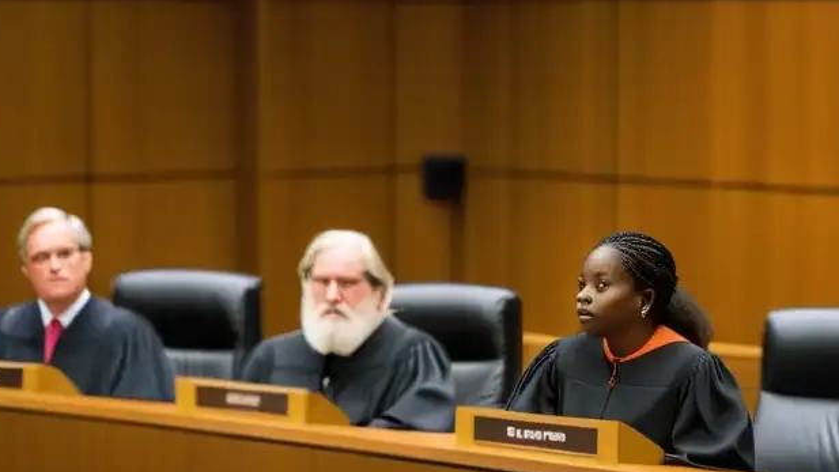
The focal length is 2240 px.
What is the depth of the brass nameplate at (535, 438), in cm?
516.8
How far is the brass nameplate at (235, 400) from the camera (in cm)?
577.3
